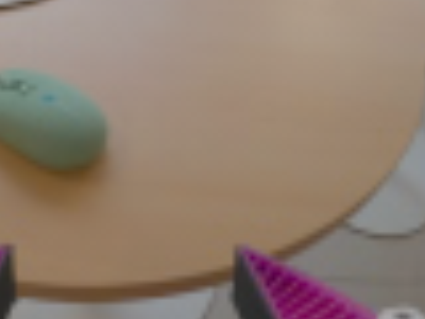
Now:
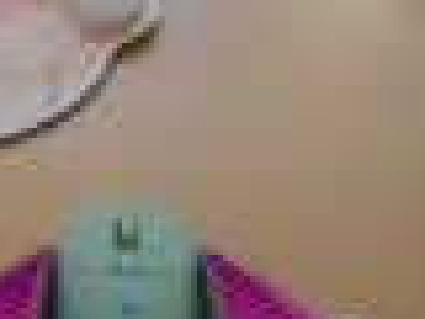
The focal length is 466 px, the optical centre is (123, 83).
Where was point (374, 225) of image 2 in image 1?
[234, 55]
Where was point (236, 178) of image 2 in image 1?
[148, 25]
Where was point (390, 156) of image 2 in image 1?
[254, 25]
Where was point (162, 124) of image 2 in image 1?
[107, 0]
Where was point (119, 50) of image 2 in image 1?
out of view
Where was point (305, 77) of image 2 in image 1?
out of view
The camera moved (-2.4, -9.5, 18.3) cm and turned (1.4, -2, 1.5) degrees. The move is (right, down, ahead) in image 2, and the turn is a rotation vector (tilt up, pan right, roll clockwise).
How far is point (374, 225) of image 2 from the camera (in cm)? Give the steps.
In image 1: (234, 55)
Lens distortion: too large to triangulate
Depth ≈ 21.5 cm
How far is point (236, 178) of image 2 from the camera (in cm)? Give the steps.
In image 1: (148, 25)
Lens distortion: too large to triangulate
Depth ≈ 24.2 cm
